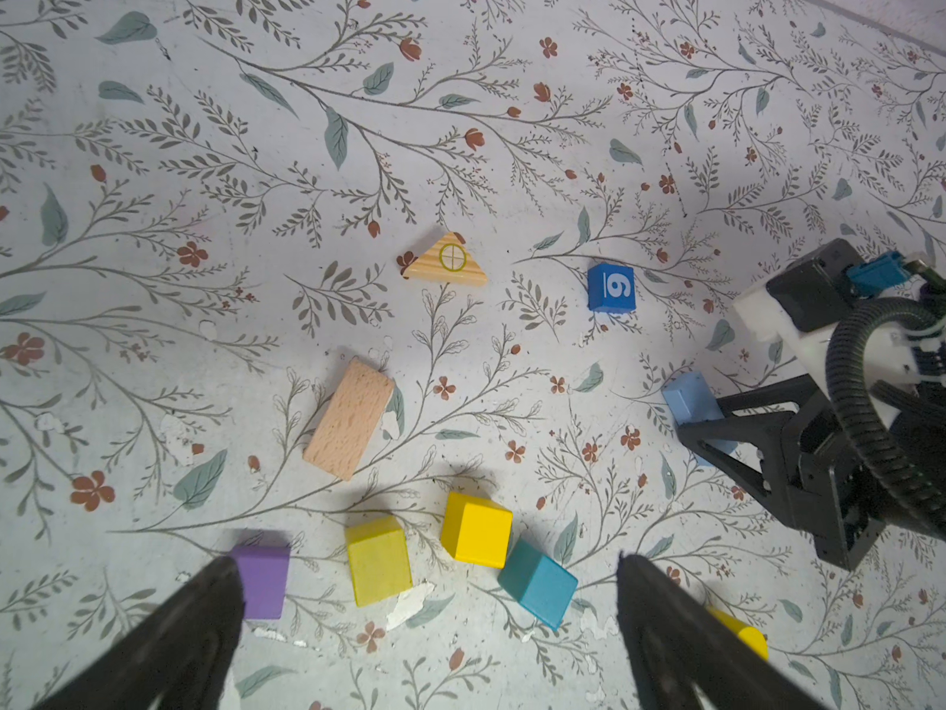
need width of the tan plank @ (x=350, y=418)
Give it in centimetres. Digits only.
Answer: 2.9
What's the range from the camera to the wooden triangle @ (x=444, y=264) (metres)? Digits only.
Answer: 0.257
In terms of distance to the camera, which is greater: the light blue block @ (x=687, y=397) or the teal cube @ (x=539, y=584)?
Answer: light blue block
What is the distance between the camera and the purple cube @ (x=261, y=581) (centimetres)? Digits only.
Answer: 20.5
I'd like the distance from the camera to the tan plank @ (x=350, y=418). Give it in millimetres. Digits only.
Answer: 230
